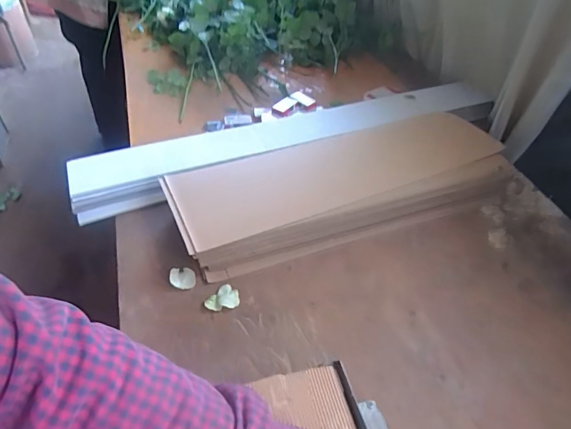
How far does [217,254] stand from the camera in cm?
73.7

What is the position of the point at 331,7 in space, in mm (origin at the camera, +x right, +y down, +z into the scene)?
(139, -626, 1321)

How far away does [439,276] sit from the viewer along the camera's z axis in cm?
77.5

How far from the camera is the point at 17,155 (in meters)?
2.003

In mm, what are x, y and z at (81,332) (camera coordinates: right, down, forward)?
(-150, 87, 321)

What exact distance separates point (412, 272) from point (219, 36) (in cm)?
82.1

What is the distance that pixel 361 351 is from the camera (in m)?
0.671

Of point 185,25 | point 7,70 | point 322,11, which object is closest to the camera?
point 185,25

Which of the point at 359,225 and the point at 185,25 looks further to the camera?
the point at 185,25

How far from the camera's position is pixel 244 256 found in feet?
2.516

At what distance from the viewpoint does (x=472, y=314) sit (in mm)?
726

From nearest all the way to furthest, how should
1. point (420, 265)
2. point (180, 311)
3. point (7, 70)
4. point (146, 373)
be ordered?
1. point (146, 373)
2. point (180, 311)
3. point (420, 265)
4. point (7, 70)

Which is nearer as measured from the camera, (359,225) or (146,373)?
(146,373)

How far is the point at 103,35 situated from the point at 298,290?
4.180 ft

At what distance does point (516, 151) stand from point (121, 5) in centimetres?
130.1

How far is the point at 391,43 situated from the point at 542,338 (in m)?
0.967

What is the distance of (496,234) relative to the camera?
0.861 meters

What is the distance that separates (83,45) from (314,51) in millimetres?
864

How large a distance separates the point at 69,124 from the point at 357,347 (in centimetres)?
195.0

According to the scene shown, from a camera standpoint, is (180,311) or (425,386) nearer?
(425,386)

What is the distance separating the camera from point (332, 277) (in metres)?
0.756

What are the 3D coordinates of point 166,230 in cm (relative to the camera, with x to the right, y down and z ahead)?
(-22.3, 3.0, 81.6)

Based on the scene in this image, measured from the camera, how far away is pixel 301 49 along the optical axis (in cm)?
123.9
